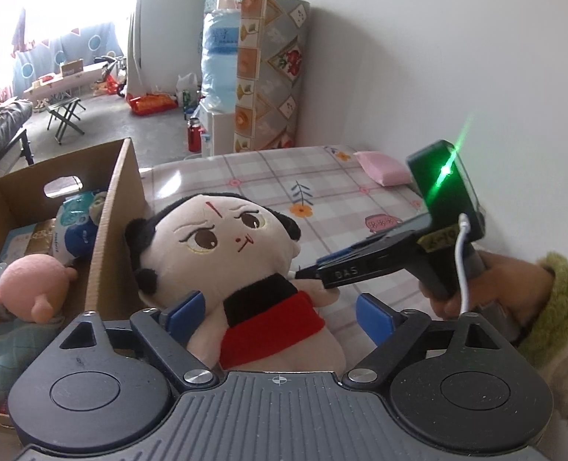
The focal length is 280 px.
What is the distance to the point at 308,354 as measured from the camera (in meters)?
0.202

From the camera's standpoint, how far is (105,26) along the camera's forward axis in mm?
2177

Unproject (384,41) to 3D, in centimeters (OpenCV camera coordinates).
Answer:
(21.6, -40.7, 47.1)

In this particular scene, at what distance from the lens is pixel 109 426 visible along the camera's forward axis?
0.122ft

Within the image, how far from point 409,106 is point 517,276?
433 mm

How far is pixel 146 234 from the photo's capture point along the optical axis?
0.221 m

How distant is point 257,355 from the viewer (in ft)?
0.608

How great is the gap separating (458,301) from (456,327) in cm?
12.7

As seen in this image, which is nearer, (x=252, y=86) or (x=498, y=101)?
(x=498, y=101)

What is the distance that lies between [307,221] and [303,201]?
47 mm

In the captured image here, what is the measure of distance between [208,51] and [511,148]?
0.973 meters

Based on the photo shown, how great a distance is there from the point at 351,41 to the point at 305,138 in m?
0.362

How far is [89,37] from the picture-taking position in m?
2.164

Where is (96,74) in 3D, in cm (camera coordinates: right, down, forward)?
(-155.7, -130.8, 165.5)

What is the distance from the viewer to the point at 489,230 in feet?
1.240

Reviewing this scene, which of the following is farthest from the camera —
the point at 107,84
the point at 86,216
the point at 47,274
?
the point at 107,84

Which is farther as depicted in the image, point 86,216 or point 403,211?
point 403,211

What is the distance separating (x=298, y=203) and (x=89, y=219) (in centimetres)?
30.6

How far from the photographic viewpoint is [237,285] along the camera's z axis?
0.661 feet

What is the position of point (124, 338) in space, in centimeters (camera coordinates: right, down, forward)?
(-5.5, 3.7, 7.9)

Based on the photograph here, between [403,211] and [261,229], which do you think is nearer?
[261,229]

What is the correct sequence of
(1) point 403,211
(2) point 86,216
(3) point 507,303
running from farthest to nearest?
(1) point 403,211
(2) point 86,216
(3) point 507,303

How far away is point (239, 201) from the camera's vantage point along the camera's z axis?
24.9 centimetres
